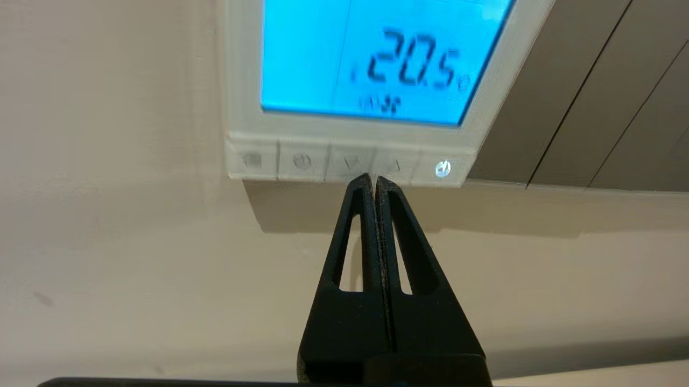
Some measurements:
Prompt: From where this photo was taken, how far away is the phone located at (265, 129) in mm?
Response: can't see any phone

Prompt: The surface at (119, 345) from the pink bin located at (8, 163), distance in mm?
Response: pink bin not visible

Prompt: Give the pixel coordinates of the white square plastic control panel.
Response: (240, 80)

